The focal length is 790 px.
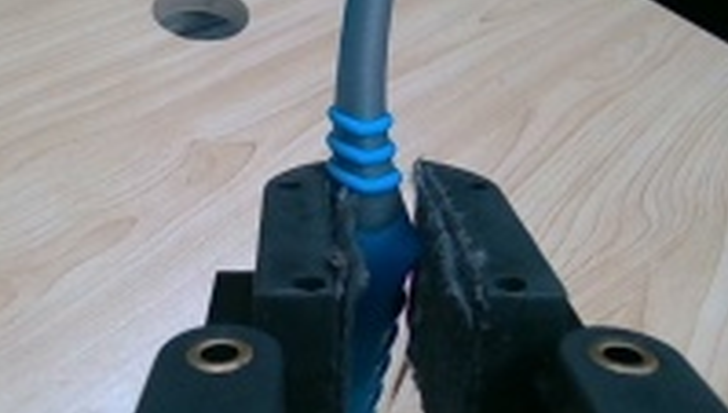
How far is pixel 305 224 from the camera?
0.09 m

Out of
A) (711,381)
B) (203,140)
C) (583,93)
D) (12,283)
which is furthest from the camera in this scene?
(583,93)

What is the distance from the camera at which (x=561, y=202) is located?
0.36 m

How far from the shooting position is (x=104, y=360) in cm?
26.0

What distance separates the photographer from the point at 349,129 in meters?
0.10

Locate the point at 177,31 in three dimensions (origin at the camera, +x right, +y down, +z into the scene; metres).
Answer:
(-0.094, -0.088, 0.389)

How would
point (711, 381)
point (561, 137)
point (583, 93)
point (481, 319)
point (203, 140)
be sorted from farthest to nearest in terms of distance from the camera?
point (583, 93)
point (561, 137)
point (203, 140)
point (711, 381)
point (481, 319)

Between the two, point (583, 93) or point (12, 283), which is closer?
point (12, 283)

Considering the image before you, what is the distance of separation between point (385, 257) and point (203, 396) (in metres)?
0.04

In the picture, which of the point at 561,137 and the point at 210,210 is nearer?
the point at 210,210

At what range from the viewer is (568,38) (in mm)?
456

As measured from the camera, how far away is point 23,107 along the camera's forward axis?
0.33 meters

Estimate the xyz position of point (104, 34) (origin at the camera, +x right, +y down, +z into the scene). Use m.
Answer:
(-0.125, -0.083, 0.370)

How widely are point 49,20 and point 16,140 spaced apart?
3.33 inches

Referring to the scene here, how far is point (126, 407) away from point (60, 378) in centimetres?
2.4

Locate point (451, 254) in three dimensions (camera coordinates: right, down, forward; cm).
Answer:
(1.0, 0.5, 9.2)

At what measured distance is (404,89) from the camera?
39.3cm

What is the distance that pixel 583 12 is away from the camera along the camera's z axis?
0.48m

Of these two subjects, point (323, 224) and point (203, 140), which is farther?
point (203, 140)

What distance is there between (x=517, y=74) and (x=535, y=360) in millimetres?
357

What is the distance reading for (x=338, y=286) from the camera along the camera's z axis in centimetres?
8.1

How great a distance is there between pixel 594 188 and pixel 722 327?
80 mm

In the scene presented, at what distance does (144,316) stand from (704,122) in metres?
0.31
